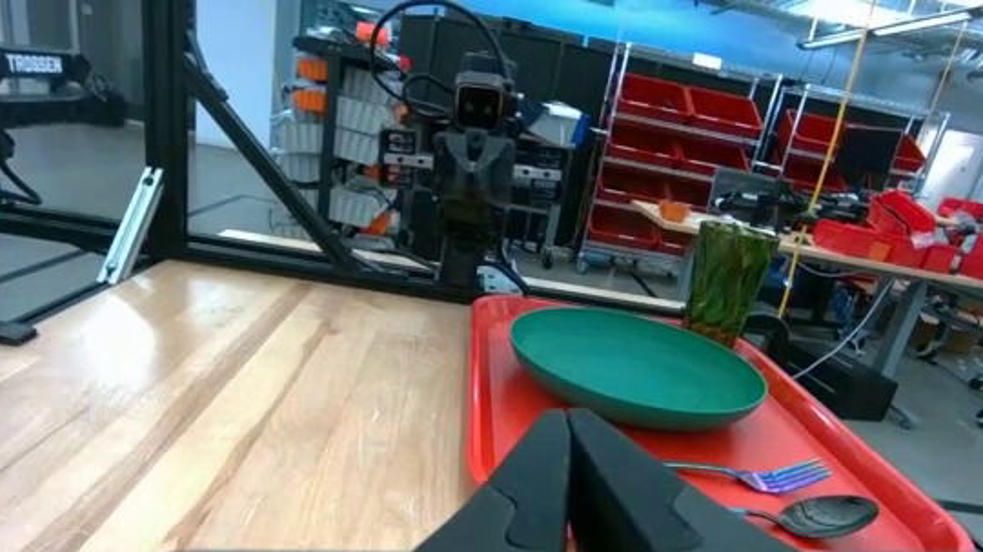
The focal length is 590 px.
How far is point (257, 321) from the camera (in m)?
0.582
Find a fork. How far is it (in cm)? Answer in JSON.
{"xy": [796, 476], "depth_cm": 46.4}
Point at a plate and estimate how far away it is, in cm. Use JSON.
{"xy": [630, 367], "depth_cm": 62.1}
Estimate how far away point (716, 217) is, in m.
2.698
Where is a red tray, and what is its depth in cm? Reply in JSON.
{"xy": [790, 430], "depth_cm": 55.8}
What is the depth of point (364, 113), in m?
2.502
